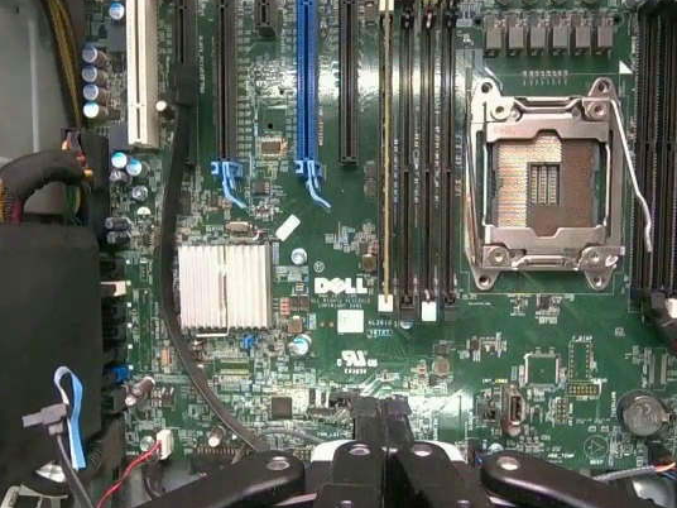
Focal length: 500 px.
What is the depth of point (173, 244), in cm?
25.6
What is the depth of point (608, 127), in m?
0.24
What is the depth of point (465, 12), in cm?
24.4
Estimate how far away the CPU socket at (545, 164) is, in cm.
24.1
